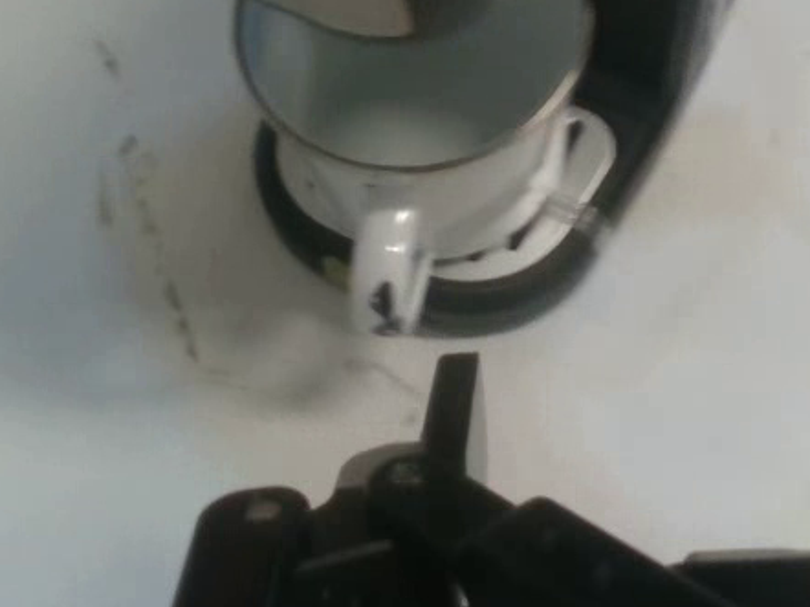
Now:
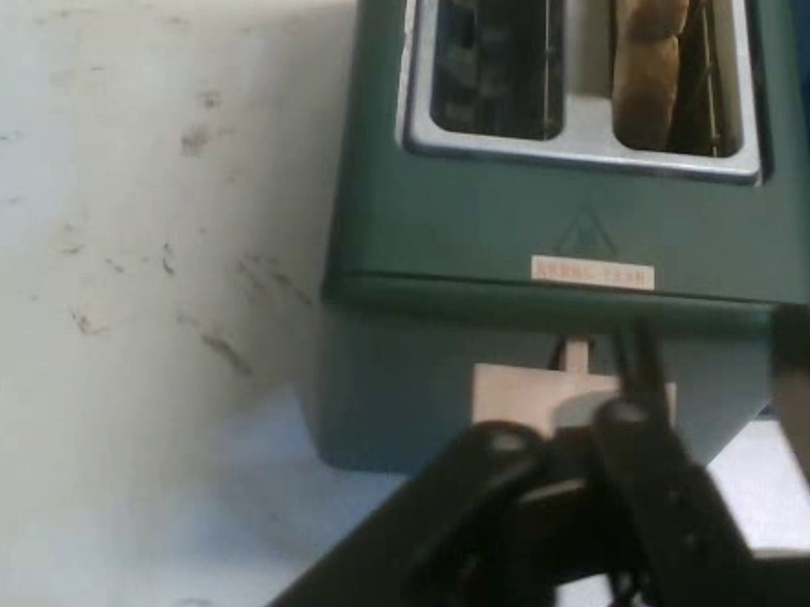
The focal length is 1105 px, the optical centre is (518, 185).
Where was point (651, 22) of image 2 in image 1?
out of view
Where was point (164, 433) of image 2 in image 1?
out of view
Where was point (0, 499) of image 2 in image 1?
[797, 248]
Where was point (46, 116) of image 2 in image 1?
out of view
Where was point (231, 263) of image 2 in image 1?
out of view
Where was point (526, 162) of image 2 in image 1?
out of view
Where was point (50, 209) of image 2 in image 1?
out of view
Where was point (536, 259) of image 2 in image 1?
out of view
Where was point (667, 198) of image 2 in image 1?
out of view
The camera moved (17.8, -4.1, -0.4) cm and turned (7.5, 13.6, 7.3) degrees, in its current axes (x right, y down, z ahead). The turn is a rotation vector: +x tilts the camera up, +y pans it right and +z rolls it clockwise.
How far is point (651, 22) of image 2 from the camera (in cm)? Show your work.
Match in image 1: out of view, so can't triangulate
Depth by eye ≈ 27.1 cm
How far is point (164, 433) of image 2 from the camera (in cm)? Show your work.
Match in image 1: out of view, so can't triangulate
Depth by eye ≈ 38.6 cm
